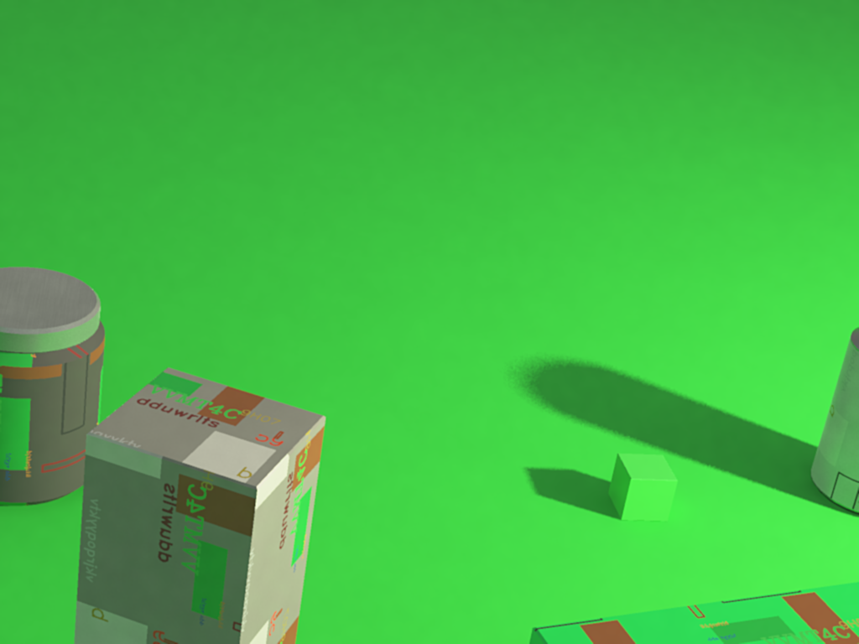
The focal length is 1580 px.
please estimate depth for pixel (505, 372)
I'd estimate 1119 mm.
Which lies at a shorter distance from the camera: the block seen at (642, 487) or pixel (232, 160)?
Pretty sure it's the block seen at (642, 487).
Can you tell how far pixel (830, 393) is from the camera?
Roughly 1165 mm from the viewpoint.
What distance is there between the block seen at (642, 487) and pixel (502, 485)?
Straight line: 88 mm.
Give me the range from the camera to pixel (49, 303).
I'd say 867 mm.
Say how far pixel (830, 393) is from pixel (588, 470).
roughly 250 mm
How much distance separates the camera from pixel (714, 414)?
It's about 1108 mm away.
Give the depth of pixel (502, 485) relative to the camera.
It's roughly 981 mm from the lens.
